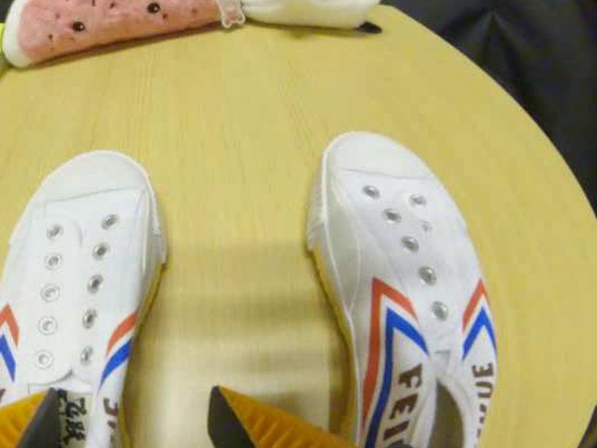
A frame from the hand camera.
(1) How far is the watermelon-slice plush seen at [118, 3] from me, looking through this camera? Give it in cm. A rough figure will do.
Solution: Depth: 29 centimeters.
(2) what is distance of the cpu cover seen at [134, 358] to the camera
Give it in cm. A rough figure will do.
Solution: This photo doesn't show any cpu cover.
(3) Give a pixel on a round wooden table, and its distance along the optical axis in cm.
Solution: [235, 107], 29 centimeters
